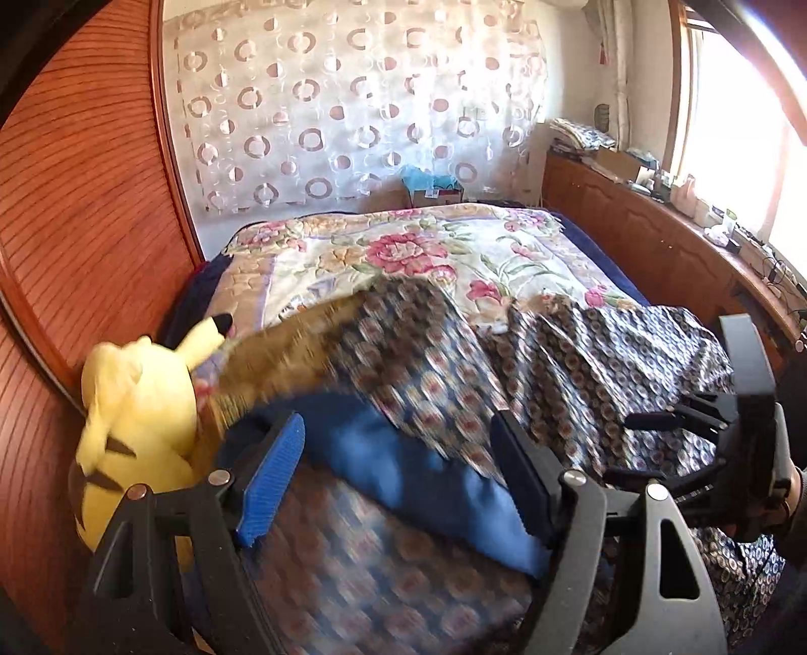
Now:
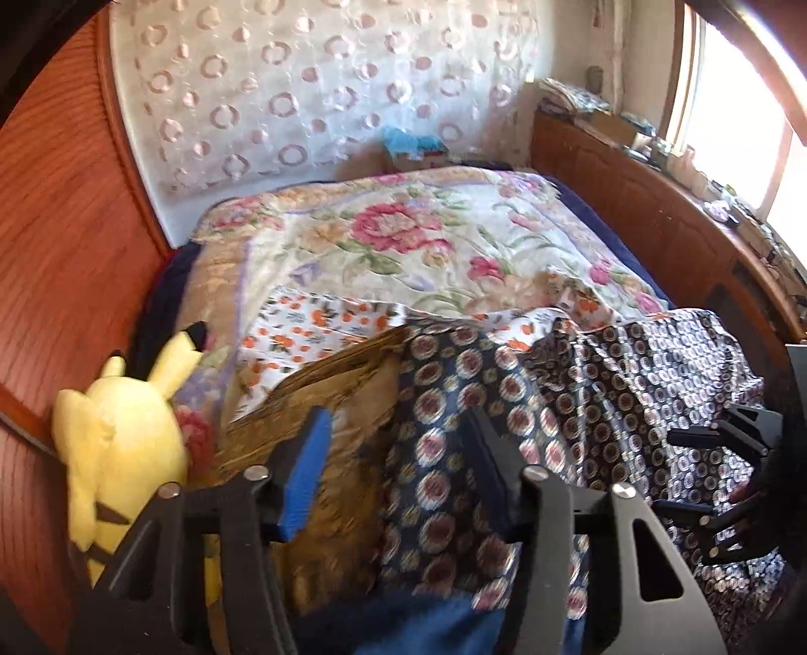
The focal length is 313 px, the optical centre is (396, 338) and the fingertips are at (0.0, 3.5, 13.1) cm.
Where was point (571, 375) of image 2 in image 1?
[514, 331]
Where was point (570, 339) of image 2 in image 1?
[521, 312]
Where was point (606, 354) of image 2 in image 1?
[557, 327]
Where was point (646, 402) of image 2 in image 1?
[596, 366]
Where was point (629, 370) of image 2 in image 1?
[580, 340]
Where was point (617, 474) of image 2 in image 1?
[562, 425]
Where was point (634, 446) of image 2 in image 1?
[581, 399]
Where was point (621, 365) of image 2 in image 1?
[571, 335]
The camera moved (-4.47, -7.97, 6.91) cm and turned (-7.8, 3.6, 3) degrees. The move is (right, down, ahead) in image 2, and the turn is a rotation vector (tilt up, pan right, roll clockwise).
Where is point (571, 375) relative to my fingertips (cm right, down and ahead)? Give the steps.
In image 1: (514, 331)
Lens distortion: large, but it has little effect on this depth
With the camera's turn undone = (514, 331) rotated by (7.8, -3.6, -3) degrees = (492, 283)
Shift in y = 283 - 375 = -92 px
Pixels from centre = 283 - 338 = -55 px
Depth = (focal length * move down - pixels from centre * move ahead) / shift = (313 * (-7.97) - (-55) * 6.91) / (-92) = (-2494.61 - (-380.05)) / (-92) = -2114.56 / (-92) = 23.0 cm
Right of the camera ~ 14.6 cm
Down from the camera ~ 3.0 cm
Offset = (right, down, depth) - fingertips = (14.6, 3.0, 23.0) - (0.0, 3.5, 13.1) = (14.6, -0.5, 9.9) cm
If I closed now, would that point be between the fingertips? no
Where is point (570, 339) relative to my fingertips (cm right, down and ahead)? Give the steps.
In image 1: (521, 312)
Lens distortion: large, but it has little effect on this depth
With the camera's turn undone = (521, 312) rotated by (7.8, -3.6, -3) degrees = (499, 263)
Shift in y = 263 - 339 = -76 px
Pixels from centre = 263 - 338 = -75 px
Depth = (focal length * move down - pixels from centre * move ahead) / shift = (313 * (-7.97) - (-75) * 6.91) / (-76) = (-2494.61 - (-518.25)) / (-76) = -1976.36 / (-76) = 26.0 cm
Right of the camera ~ 16.3 cm
Down from the camera ~ 0.1 cm
Offset = (right, down, depth) - fingertips = (16.3, 0.1, 26.0) - (0.0, 3.5, 13.1) = (16.3, -3.4, 12.9) cm
If I closed now, would that point be between the fingertips? no
